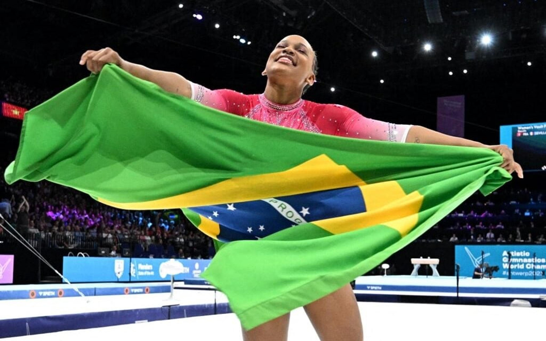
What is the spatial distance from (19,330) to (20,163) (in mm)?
2737

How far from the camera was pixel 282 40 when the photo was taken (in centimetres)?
210

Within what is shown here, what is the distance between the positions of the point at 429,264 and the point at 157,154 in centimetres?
1260

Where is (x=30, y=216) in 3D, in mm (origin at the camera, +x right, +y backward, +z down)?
(-5306, -12188, 1010)

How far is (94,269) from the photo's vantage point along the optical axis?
8922 millimetres

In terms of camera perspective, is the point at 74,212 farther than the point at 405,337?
Yes

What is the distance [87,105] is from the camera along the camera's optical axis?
2141 millimetres

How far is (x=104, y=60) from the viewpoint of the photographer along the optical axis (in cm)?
203

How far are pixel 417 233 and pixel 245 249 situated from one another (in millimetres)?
524

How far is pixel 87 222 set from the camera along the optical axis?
13.7 m

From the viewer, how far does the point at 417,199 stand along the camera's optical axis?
1822mm

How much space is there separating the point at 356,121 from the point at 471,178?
452mm

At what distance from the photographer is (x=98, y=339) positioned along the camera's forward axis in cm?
312

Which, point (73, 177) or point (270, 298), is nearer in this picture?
point (270, 298)

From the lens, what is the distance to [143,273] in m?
9.91

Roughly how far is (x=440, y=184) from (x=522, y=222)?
15255 mm

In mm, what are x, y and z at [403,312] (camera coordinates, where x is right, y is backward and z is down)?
(1120, -4793, 1224)

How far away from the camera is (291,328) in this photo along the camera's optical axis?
12.3 ft

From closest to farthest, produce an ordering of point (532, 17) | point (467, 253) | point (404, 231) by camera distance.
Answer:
point (404, 231) < point (532, 17) < point (467, 253)

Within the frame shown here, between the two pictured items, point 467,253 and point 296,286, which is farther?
point 467,253

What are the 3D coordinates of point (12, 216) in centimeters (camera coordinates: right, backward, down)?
(-535, -1141, 94)

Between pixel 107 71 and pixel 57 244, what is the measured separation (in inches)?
363

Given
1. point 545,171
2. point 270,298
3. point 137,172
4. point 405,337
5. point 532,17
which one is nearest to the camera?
point 270,298
